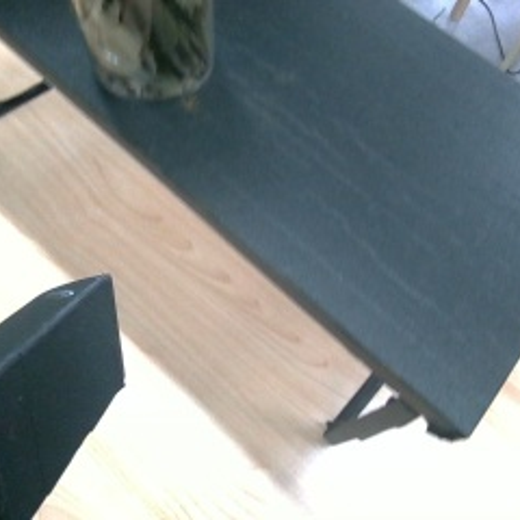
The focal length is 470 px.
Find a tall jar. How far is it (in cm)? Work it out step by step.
Pixel: (150, 37)
Edges: (89, 49), (213, 49)
Size in pixels = 213 - 89 = 124 px
True size ≈ 5.9 cm
Depth = focal length × true size / size in pixels = 470 × 5.9 / 124 = 22.4 cm
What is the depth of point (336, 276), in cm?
21.8
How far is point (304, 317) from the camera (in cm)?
44.0
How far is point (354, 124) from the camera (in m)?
0.26
